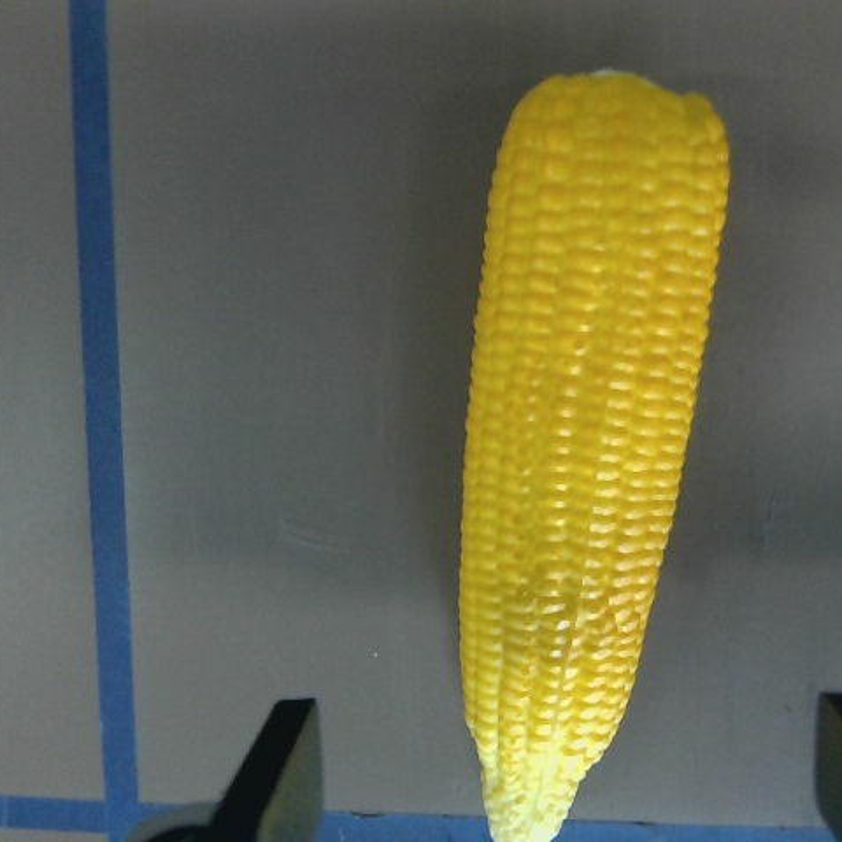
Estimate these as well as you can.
Query: lateral offset of the corn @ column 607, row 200 from the gripper fingers?
Result: 0.4 inches to the right
Query: Forward distance along the tool axis, fingertips to the corn?
Result: Around 0.3 inches
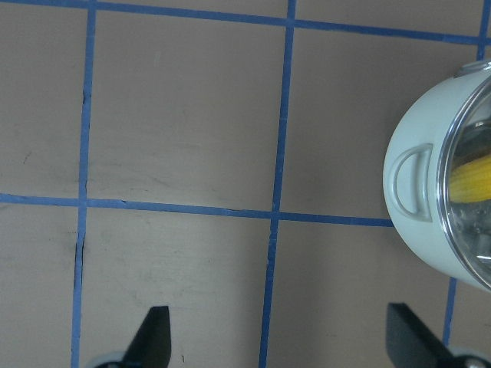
Query: lateral offset of the corn from the gripper fingers?
Result: 8.7 inches to the right
Query: Forward distance along the tool axis, fingertips to the corn?
Result: Around 8.5 inches
